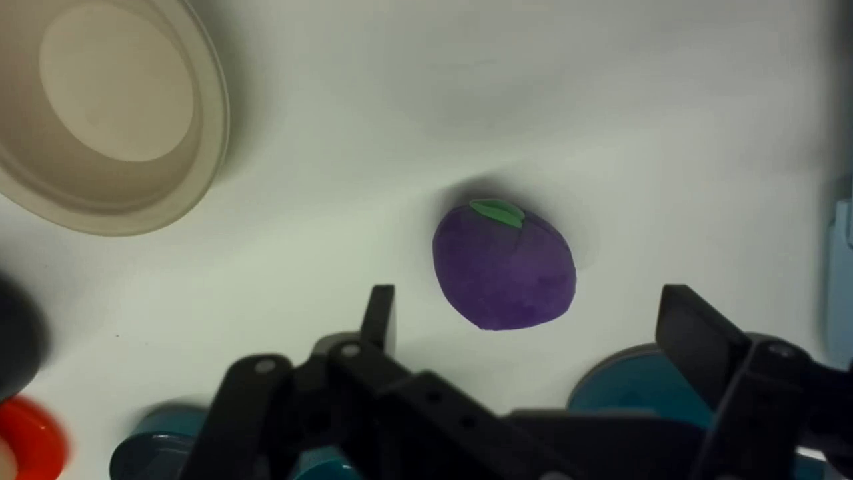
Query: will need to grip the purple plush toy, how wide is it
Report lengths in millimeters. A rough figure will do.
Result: 73 millimetres
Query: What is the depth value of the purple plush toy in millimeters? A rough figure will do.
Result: 253 millimetres
